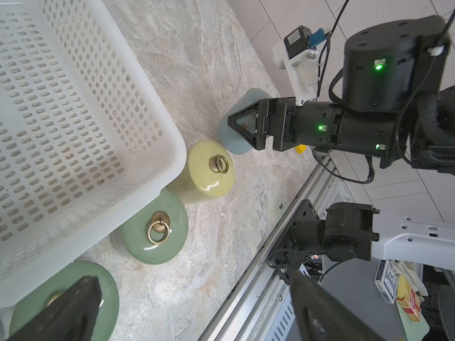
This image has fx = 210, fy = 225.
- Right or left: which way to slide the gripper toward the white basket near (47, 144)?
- Left.
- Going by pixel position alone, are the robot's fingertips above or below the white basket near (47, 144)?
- Below.
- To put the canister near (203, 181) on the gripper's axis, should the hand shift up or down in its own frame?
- Down.
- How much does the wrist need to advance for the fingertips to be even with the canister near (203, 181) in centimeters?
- 17.1 cm.
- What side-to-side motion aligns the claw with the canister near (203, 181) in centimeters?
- 0.8 cm right.
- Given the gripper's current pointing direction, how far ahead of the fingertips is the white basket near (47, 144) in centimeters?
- 18.5 cm.
